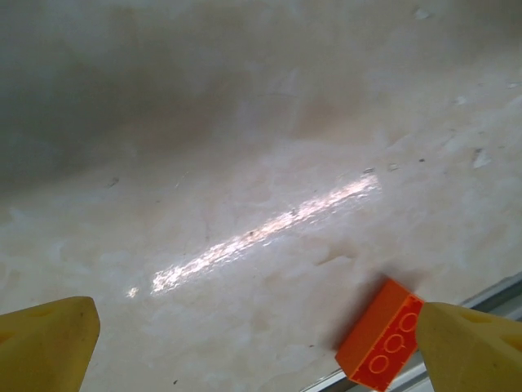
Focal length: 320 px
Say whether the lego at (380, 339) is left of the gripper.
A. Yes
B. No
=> B
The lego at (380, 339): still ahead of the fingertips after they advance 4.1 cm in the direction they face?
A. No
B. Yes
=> B
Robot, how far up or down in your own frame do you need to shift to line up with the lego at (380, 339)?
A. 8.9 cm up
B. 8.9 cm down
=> B
